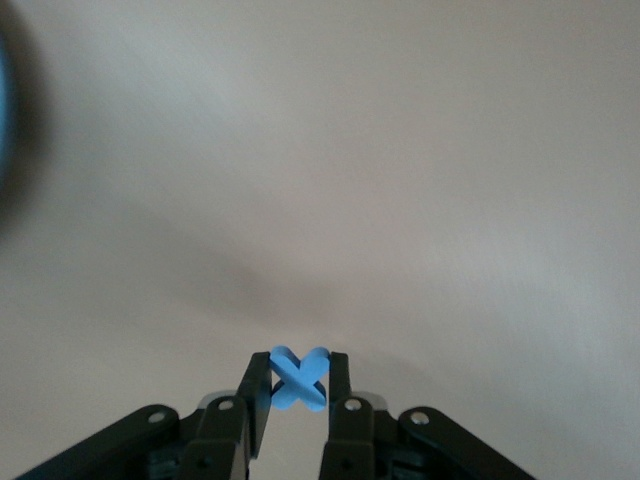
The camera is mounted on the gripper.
Q: Estimate the distance between the camera and the point at (481, 352). (in centimetres)
A: Approx. 21.6 cm
Q: What's the depth of the point at (591, 180) in this frame (centimetres)?
A: Approx. 20.5 cm
Q: I want to know how far the point at (597, 367) is from the camera. (in centimetres)
A: Approx. 21.4 cm
Q: how far away is the point at (211, 29) from the point at (597, 367)
(in centimetres)
A: Approx. 28.2 cm
